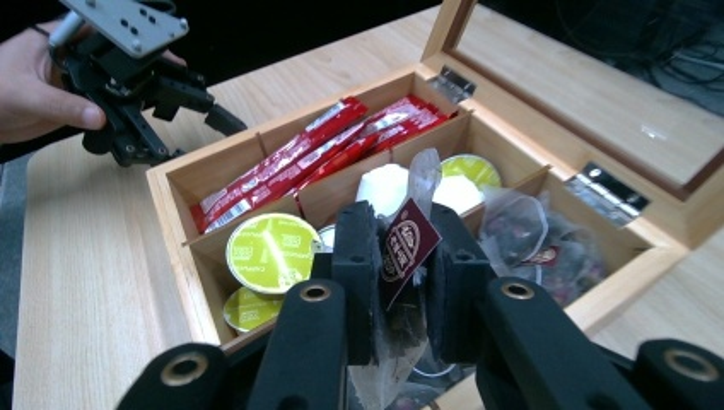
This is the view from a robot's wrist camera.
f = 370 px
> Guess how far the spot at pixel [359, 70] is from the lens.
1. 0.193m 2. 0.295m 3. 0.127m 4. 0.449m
4
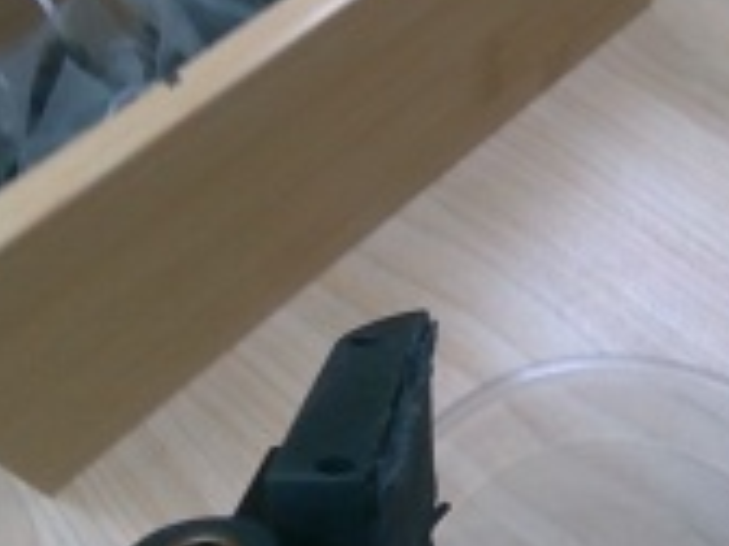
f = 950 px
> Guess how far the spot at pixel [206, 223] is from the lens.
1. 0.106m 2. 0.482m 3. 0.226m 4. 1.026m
3
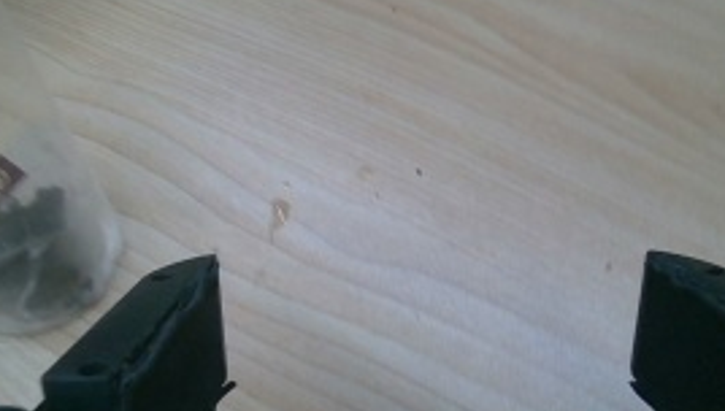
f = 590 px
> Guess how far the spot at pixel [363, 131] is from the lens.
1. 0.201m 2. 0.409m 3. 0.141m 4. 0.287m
1
